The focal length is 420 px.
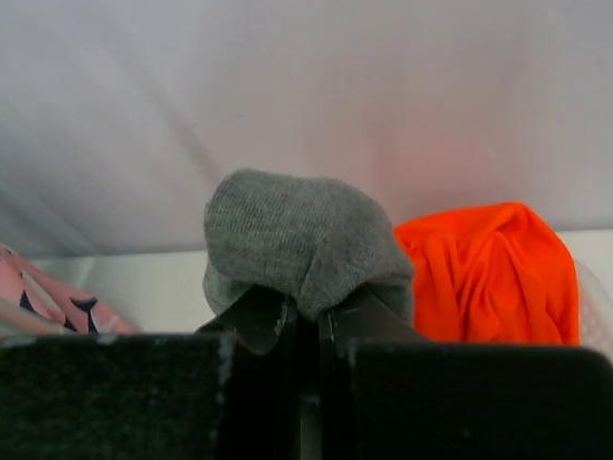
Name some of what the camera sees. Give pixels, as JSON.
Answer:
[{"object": "orange shorts", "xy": [490, 271]}]

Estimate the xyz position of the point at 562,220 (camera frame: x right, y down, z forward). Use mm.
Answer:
(260, -10, 427)

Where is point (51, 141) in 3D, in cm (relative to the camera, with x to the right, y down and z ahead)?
(-25.9, -9.0, 43.2)

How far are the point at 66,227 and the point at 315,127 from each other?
36.1 centimetres

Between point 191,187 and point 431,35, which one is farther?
point 191,187

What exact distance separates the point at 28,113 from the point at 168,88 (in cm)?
15.5

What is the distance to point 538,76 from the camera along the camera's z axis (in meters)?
0.319

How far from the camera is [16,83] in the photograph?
38.2 cm

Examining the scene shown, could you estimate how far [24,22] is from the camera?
0.336 meters

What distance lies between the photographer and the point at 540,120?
1.137ft

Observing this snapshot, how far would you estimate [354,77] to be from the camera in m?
0.338

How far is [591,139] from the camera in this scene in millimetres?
354

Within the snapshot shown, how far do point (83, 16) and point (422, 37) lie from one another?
0.842 feet

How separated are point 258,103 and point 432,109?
146 mm

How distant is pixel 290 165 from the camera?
0.414 metres

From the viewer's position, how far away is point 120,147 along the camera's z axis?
0.424 metres

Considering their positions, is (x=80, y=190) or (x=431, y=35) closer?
(x=431, y=35)
